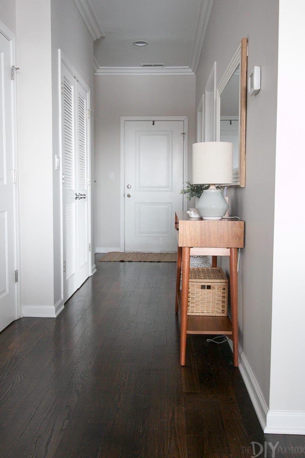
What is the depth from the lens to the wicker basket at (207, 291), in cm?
265.6
